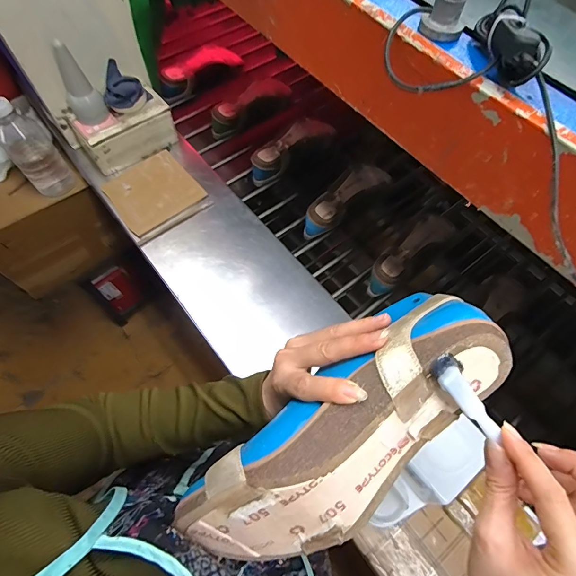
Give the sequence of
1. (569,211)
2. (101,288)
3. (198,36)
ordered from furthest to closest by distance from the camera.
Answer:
(101,288), (198,36), (569,211)

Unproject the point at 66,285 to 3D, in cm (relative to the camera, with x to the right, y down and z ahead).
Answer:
(-91.9, -1.1, 156.6)

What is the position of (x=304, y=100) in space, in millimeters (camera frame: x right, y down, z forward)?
(49, -567, 1139)

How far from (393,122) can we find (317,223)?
1.371 ft

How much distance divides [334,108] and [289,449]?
1.032 metres

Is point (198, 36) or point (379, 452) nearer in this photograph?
point (379, 452)

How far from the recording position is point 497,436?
243mm

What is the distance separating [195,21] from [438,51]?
3.896 ft

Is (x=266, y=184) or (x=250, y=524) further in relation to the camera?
(x=266, y=184)

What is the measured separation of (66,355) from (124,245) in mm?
647

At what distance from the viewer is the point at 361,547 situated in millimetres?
549

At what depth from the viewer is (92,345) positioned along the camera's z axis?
155.6cm

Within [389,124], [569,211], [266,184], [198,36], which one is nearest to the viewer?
[569,211]

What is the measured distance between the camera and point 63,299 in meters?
1.568

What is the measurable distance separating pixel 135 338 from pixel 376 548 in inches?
51.52

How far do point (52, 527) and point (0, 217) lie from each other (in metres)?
0.964

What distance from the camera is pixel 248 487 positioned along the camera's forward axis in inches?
9.06

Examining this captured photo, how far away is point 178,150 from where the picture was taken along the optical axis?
0.946 metres

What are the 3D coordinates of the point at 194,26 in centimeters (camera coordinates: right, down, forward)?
(-29.8, -83.3, 120.1)

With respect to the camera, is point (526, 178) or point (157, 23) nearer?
point (526, 178)

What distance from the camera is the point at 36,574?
0.182 m

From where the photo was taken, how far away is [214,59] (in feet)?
3.544

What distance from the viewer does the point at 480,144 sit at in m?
0.323
